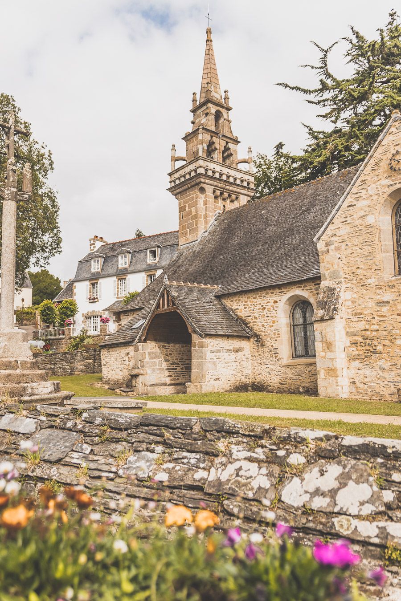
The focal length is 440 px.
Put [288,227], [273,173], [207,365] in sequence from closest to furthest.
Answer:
[207,365]
[288,227]
[273,173]

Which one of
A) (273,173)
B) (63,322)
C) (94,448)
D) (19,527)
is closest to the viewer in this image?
(19,527)

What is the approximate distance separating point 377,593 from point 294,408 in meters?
5.63

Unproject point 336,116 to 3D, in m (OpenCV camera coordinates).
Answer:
(6.80, -9.20, 22.16)

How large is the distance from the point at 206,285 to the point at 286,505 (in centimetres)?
1309

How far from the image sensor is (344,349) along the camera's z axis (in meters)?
11.7

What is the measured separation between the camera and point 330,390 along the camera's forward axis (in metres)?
11.5

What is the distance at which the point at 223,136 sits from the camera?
26.0 meters

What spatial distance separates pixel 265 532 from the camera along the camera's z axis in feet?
13.4

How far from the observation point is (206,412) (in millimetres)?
7273

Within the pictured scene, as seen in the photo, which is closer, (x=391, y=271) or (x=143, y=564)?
(x=143, y=564)

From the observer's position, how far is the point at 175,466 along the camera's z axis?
506 centimetres

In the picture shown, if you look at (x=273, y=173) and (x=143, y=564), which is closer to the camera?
(x=143, y=564)

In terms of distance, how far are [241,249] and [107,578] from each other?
1712 cm

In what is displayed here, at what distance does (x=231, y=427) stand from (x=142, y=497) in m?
1.24

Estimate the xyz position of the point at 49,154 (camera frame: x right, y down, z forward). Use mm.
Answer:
(-8153, -7865, 23922)

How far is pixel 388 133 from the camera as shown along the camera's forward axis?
11164 millimetres

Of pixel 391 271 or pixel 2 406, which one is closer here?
pixel 2 406

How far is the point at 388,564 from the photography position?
352cm

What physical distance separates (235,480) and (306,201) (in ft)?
49.3

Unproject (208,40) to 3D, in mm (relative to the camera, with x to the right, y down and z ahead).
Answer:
(475, -15871, 27047)

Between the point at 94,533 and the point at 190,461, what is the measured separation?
2.81m

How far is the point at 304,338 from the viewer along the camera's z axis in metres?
14.2
